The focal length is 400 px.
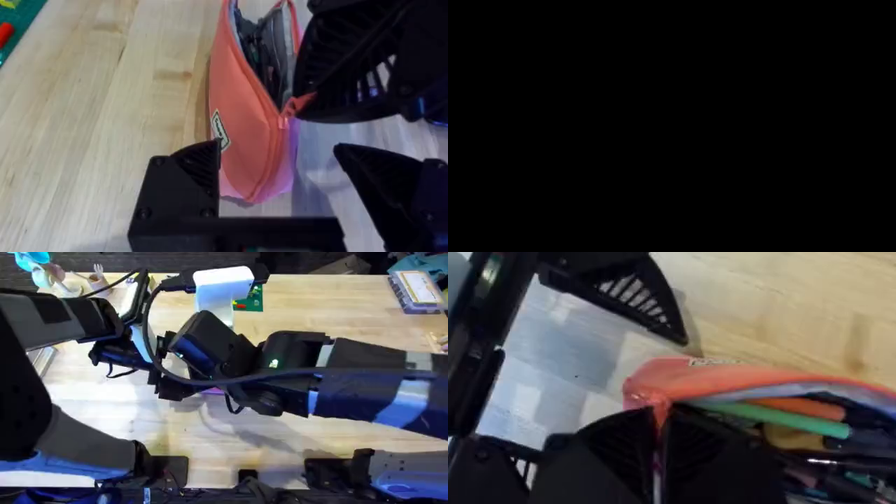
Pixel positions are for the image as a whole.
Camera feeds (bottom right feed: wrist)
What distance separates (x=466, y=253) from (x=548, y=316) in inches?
4.22

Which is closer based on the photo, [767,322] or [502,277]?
[502,277]

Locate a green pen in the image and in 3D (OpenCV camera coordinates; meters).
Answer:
[785, 418], at (0.071, 0.026, 0.252)

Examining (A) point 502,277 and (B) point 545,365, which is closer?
(A) point 502,277

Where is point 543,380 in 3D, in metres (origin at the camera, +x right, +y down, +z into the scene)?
(-0.112, 0.002, 0.340)

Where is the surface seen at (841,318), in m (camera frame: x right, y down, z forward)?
(0.132, -0.047, 0.318)

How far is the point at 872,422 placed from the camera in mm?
253

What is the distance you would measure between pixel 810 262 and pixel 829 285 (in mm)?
24

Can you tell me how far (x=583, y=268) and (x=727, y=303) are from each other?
0.151m

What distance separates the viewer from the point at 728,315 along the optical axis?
32.9 centimetres

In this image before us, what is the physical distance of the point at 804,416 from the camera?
0.254 meters

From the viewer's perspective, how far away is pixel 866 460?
0.261 metres

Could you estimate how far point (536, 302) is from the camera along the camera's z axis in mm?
350

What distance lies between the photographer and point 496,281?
0.623 ft

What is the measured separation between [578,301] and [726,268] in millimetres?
130

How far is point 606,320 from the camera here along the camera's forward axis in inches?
13.40

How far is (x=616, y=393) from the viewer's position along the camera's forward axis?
33.2cm
